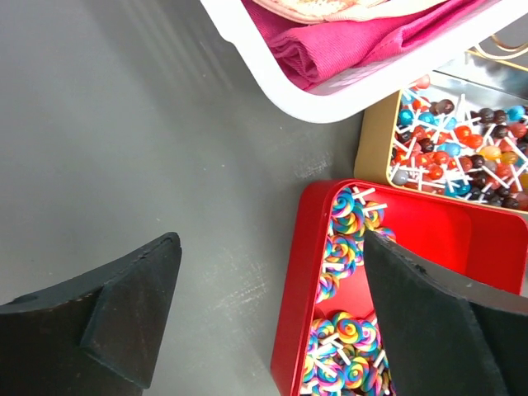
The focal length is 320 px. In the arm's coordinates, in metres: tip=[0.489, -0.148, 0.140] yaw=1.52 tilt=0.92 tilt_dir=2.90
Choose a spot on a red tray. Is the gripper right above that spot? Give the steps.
Red tray: at (479, 242)
Spot straight below the gripper: (237, 226)
Offset right in the image: about 0.232 m
Offset up in the image: about -0.020 m
Image right, in the arm's axes = (cos(yaw), sin(yaw)) = (cos(1.52), sin(1.52)) = (0.051, 0.999)
Image up, in the arm's axes = (-sin(yaw), cos(yaw)) = (-0.999, 0.051)
Move = offset right * image right + offset up * image up = 0.232 * (0.051, 0.999) + (-0.020) * (-0.999, 0.051) = (0.032, 0.231) m
Goal = tip + move = (0.489, -0.148) + (0.032, 0.231) = (0.521, 0.083) m
Distance to move = sqrt(0.032^2 + 0.231^2) = 0.233 m
Lined up (within 0.02 m)? 0.233 >= 0.02, so no
